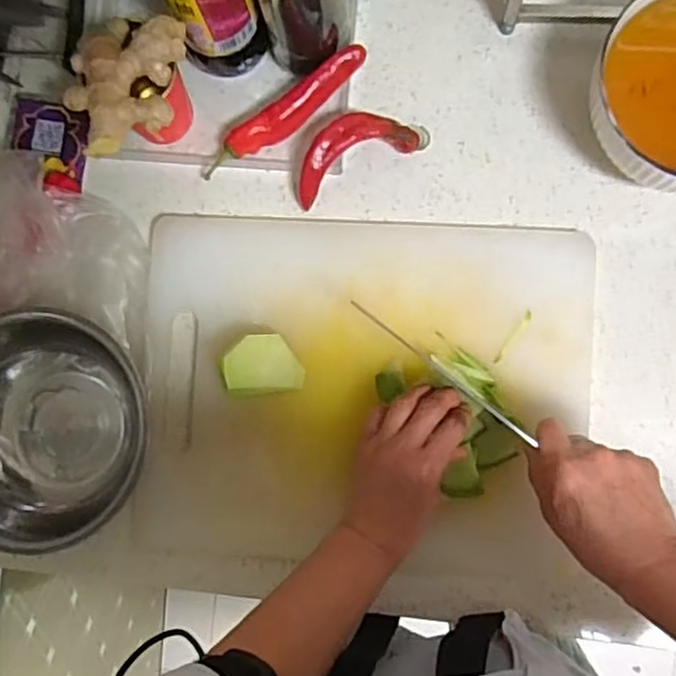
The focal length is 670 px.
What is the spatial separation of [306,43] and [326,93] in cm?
4.0

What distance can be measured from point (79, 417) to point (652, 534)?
1.491 ft

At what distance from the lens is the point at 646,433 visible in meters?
0.542

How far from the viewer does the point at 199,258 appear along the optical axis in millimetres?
580

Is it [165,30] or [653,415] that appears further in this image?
[653,415]

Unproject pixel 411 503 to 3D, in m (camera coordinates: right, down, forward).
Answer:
(0.052, 0.118, 0.466)

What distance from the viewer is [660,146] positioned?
547mm

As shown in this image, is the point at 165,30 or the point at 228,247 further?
the point at 228,247

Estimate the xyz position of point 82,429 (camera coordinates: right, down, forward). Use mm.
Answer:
(-222, 80, 572)

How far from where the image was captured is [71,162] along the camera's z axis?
597 millimetres

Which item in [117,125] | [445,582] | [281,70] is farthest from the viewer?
[281,70]

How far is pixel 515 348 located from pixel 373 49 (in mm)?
286

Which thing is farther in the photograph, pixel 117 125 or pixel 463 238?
pixel 463 238

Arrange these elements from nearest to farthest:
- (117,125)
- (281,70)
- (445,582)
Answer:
(117,125), (445,582), (281,70)

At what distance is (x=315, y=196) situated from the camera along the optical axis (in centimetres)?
56.4

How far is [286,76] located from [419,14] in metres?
0.126

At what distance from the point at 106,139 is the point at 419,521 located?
1.175 ft

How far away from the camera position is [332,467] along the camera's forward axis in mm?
553

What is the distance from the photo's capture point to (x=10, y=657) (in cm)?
68.6

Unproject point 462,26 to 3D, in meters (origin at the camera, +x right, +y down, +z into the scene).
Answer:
(0.105, -0.264, 0.587)

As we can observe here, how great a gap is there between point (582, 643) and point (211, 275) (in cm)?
64.0

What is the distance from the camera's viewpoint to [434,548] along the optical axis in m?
0.539

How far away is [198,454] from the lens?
55.4cm
